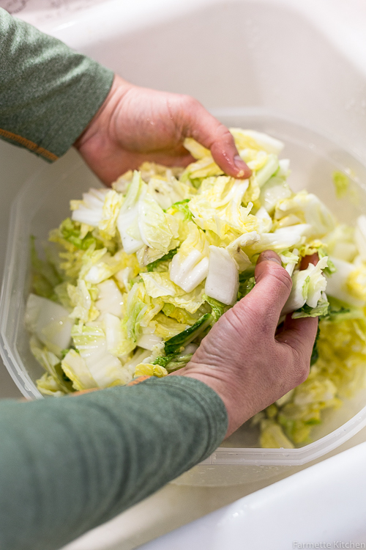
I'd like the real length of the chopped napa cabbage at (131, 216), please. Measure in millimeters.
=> Looks like 65 mm.
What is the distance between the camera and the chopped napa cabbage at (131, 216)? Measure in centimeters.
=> Around 42.8 cm.
